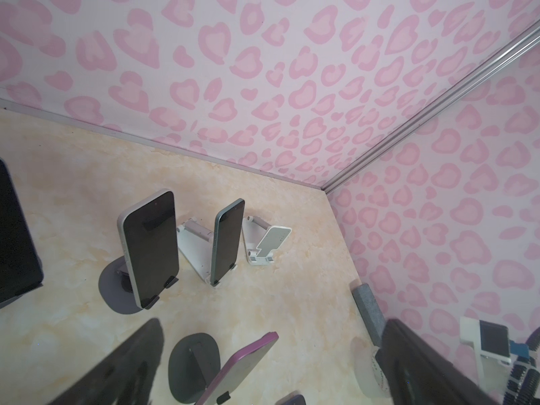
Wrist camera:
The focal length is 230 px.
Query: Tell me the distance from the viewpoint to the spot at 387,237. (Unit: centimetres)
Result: 77 cm from the camera.
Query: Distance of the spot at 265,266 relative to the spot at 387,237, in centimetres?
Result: ~48 cm
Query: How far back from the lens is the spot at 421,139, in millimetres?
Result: About 717 mm.
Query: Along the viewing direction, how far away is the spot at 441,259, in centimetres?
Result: Looks like 66 cm.
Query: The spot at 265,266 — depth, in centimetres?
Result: I'd estimate 54 cm.
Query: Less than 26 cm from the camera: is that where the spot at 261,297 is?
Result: nope
